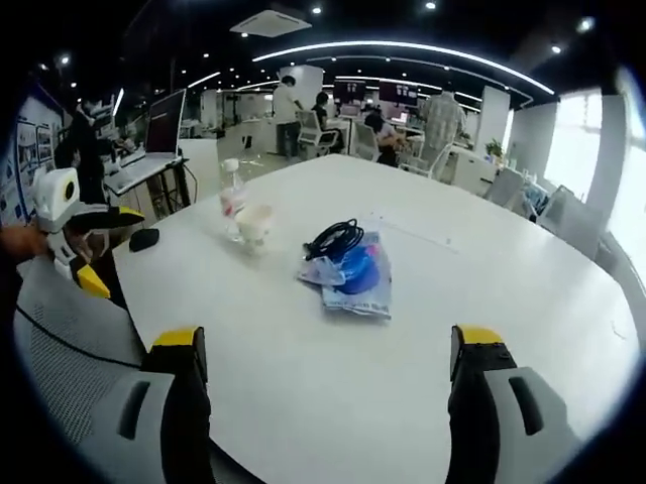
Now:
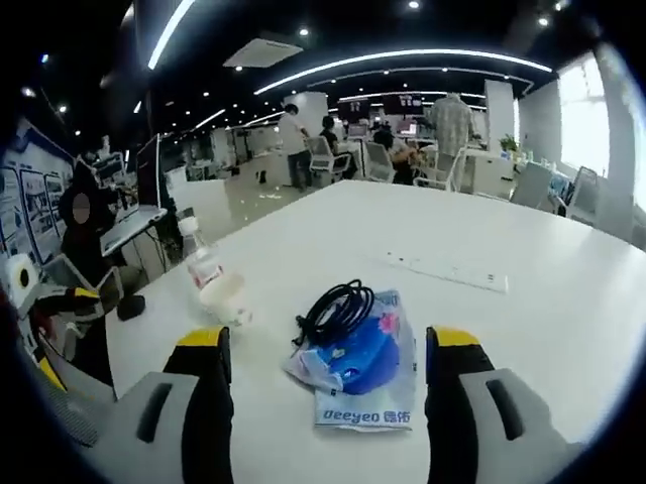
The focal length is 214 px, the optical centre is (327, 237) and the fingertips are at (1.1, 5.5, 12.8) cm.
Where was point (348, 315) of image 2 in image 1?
[345, 240]
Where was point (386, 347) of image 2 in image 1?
[370, 264]
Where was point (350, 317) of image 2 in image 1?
[347, 241]
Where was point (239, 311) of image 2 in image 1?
[266, 231]
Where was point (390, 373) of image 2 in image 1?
[374, 281]
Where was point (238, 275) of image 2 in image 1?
[267, 206]
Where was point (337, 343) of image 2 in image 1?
[336, 258]
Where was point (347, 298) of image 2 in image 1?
[345, 230]
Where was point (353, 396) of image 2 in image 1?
[349, 295]
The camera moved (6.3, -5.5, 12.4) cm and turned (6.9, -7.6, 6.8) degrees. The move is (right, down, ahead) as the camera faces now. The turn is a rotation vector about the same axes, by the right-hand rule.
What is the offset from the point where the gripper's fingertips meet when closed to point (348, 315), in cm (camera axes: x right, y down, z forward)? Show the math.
Match in image 1: (345, 240)
Lens distortion: too large to triangulate
Depth ≈ 25.3 cm
Right of the camera ≈ 2.6 cm
Down from the camera ≈ 9.7 cm
Offset = (right, down, depth) − fingertips = (2.6, 9.7, 25.3) − (1.1, 5.5, 12.8) = (1.5, 4.2, 12.5) cm
Between the fingers? no
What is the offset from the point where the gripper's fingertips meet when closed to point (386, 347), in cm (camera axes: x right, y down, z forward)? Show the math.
Match in image 1: (370, 264)
Lens distortion: too large to triangulate
Depth ≈ 22.8 cm
Right of the camera ≈ 7.2 cm
Down from the camera ≈ 13.3 cm
Offset = (right, down, depth) − fingertips = (7.2, 13.3, 22.8) − (1.1, 5.5, 12.8) = (6.1, 7.8, 10.0) cm
Between the fingers? no
